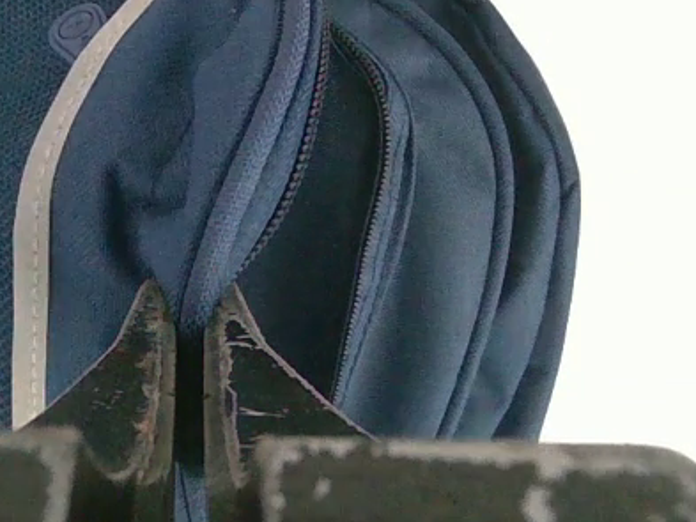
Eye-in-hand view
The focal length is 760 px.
Using depth, how far is the spot at pixel (75, 259) from the spot at pixel (229, 273)? Reply in plain English. About 63 millimetres apart.
Any idea how far the spot at pixel (92, 232) is from the spot at pixel (406, 407)? Reply in plain English. About 94 millimetres.
How much extra distance from the camera does the spot at pixel (64, 276) have compared with the spot at pixel (229, 273)? Reply in plain English. Estimated 47 millimetres.
Can you tell if the spot at pixel (293, 485) is closer to the camera than the spot at pixel (92, 232)? (yes/no) yes
Which of the spot at pixel (406, 407) or the spot at pixel (75, 259) is the shorter distance from the camera? Reply in plain English. The spot at pixel (75, 259), by the look of it.
